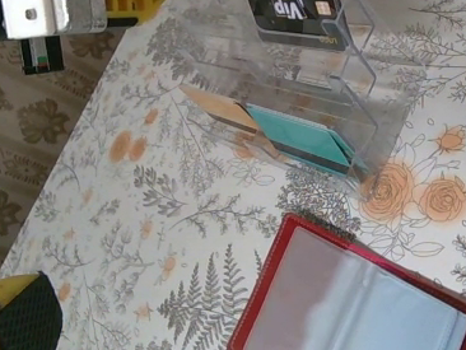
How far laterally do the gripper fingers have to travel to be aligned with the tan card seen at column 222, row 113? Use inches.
2.4 left

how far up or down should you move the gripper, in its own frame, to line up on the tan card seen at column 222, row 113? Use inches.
4.1 down

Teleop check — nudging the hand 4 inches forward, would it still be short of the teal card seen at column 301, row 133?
yes

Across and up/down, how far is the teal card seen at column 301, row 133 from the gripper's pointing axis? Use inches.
0.1 right, 3.2 down

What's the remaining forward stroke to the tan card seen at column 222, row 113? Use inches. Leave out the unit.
11.5

